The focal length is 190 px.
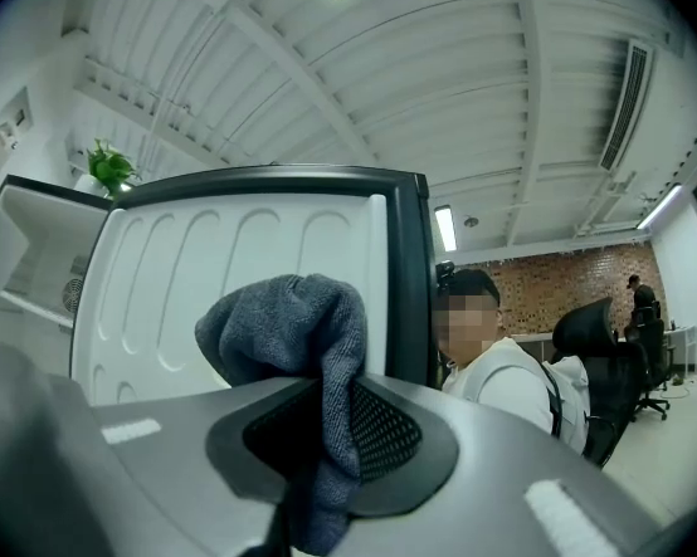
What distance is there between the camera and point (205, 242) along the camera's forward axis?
0.139 m

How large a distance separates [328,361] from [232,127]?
8.118ft

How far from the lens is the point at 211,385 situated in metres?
0.106

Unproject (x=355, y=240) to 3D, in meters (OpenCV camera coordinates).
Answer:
(0.005, -0.027, 0.134)

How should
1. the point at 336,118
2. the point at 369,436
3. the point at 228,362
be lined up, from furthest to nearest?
the point at 336,118 > the point at 228,362 > the point at 369,436

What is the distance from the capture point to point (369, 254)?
12.4 cm

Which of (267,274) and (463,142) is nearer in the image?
(267,274)

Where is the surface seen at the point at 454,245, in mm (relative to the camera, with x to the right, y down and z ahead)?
(1688, -516, 2803)

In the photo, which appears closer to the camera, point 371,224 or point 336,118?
point 371,224

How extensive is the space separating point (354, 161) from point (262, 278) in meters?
2.295

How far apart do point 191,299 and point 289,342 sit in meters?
0.100

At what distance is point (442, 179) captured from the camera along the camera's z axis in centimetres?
210.8

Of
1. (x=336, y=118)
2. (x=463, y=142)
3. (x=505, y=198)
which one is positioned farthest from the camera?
(x=505, y=198)

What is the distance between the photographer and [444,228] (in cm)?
239.1

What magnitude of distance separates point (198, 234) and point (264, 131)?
7.255ft

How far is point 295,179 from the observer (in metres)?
0.143

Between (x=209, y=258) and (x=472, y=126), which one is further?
(x=472, y=126)

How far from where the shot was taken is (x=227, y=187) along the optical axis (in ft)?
0.489

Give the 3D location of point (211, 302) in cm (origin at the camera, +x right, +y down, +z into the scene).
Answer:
(-10.3, 1.8, 12.4)

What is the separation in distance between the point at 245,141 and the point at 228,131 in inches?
8.93

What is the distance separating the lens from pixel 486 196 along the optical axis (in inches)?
87.89

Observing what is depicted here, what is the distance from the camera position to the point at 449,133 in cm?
151.5

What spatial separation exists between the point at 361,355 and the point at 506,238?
4.077 metres
